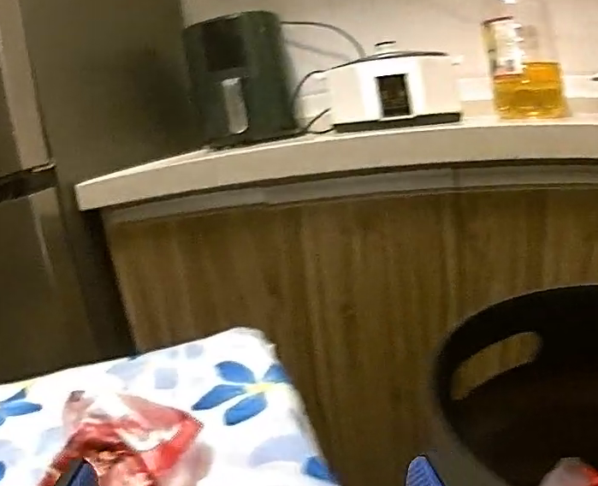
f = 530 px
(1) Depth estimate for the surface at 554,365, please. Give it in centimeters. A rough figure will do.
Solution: approx. 30 cm
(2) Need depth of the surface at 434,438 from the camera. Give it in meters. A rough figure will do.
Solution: approx. 0.19 m
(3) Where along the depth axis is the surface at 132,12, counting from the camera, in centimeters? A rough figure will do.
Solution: approx. 109 cm
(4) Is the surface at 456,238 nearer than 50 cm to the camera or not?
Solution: no
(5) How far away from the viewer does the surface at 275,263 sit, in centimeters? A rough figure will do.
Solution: approx. 84 cm
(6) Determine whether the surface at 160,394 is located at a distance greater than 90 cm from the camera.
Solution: no
